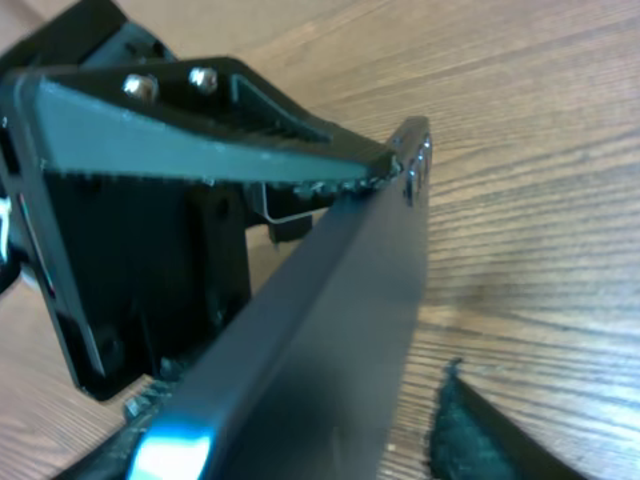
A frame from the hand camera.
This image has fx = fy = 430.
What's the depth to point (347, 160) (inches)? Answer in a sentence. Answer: Point (347, 160) has a depth from the camera of 3.5 in.
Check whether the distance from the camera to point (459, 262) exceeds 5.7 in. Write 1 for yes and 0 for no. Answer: 1
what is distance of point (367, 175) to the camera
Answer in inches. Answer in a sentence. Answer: Along the camera's viewing axis, point (367, 175) is 3.5 in out.
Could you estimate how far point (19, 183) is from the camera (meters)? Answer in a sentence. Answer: Measured from the camera, point (19, 183) is 0.112 m away.
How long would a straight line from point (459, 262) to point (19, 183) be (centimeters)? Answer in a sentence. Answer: Point (459, 262) and point (19, 183) sit about 23.1 cm from each other.
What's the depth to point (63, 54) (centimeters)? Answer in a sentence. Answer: The camera sees point (63, 54) at a depth of 18.8 cm.
